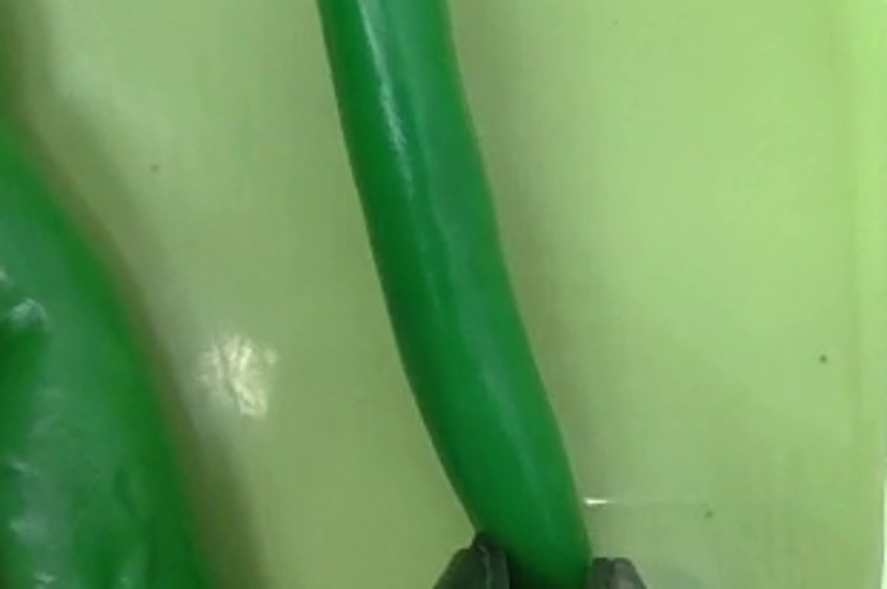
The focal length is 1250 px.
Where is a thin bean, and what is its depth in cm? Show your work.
Location: (381, 58)
Opposite edges: (357, 184), (480, 158)
Size in the image = sqrt((480 - 357)^2 + (184 - 158)^2) = 126 px
True size: about 1.4 cm
Depth = focal length * true size / size in the image = 1250 * 1.4 / 126 = 13.9 cm
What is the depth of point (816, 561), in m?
0.17
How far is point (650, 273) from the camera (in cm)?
16.6
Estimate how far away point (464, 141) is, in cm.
13.5
